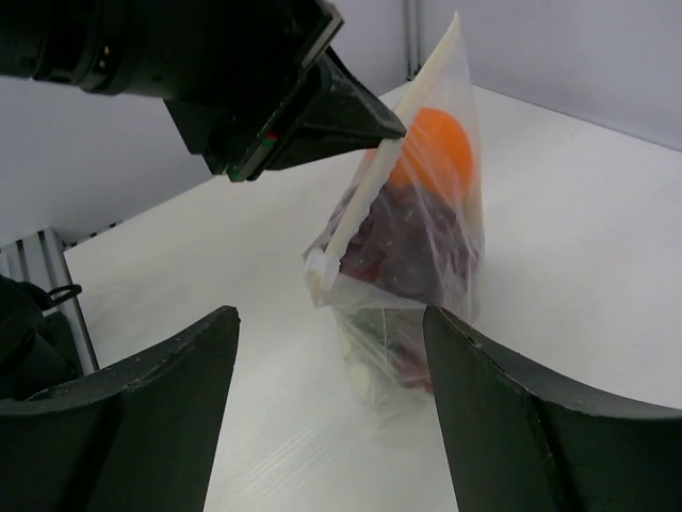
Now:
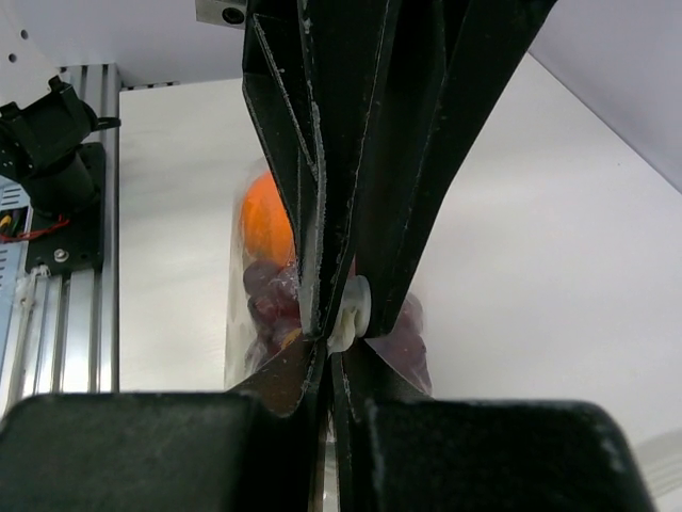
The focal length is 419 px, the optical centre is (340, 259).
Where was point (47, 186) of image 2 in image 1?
[12, 382]
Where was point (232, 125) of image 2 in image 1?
[192, 240]
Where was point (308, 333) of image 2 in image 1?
on the gripper
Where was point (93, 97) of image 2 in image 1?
[37, 270]
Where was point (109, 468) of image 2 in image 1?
on the gripper
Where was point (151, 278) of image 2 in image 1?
hidden
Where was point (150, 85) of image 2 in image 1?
[93, 234]
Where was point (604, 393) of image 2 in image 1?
out of view
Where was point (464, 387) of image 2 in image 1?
hidden
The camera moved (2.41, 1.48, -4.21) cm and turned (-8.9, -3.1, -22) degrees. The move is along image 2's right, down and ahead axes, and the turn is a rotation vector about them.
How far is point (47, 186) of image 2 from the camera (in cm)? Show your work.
In image 1: (12, 382)
Lens distortion: small
With the camera's turn undone = (12, 382) rotated by (8.9, 3.1, 22) degrees = (41, 192)
Disparity in x = 41 - 47 = -6 px, too small to triangulate
Depth by eye ~ 42.0 cm
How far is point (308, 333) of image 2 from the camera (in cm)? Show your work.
In image 1: it moves with the camera, so can't triangulate
Depth by eye ~ 10.9 cm
